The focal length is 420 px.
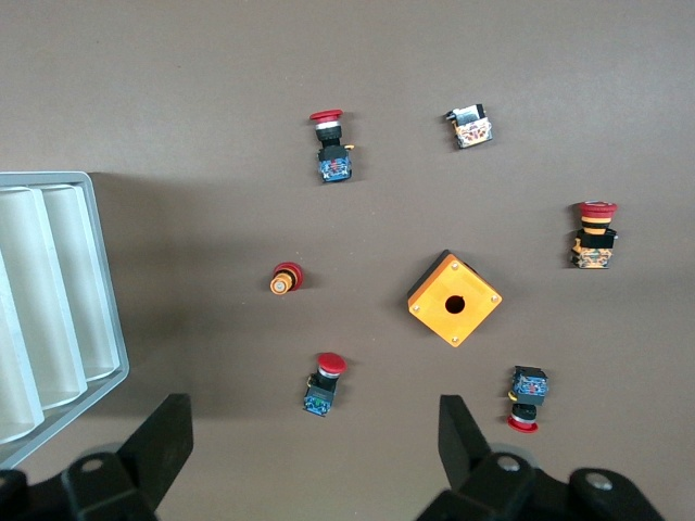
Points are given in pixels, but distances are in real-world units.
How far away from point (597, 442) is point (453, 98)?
0.48 m

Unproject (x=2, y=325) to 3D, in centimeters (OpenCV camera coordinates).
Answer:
(-34.4, 5.9, 41.3)

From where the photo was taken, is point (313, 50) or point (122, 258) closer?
point (313, 50)

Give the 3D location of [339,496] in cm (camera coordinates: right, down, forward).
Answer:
(-1.7, 34.1, 61.5)

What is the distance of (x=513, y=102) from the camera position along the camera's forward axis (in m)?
0.47

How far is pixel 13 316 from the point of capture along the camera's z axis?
421 mm

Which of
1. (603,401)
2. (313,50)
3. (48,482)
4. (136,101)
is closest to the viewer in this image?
(48,482)

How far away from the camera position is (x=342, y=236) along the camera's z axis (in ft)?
1.72

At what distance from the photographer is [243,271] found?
54.7cm

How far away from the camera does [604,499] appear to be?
0.299 feet

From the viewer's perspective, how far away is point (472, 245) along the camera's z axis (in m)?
0.51

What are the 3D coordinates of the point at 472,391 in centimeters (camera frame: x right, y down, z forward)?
(16.2, 16.7, 55.6)

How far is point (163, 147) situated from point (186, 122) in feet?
0.14

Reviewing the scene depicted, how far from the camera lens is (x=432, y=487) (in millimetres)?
597

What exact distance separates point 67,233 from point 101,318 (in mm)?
120

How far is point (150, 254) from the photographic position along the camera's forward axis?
55.3cm

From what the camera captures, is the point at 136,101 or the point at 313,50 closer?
the point at 313,50

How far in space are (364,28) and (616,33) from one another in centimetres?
26.9

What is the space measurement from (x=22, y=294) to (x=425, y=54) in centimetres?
51.4

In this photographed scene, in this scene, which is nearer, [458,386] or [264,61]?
[264,61]

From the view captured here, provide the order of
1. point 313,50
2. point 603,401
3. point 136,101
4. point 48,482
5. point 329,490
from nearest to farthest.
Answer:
point 48,482 < point 313,50 < point 136,101 < point 603,401 < point 329,490

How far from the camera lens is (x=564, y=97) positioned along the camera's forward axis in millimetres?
464

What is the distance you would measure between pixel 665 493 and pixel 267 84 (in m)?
0.74
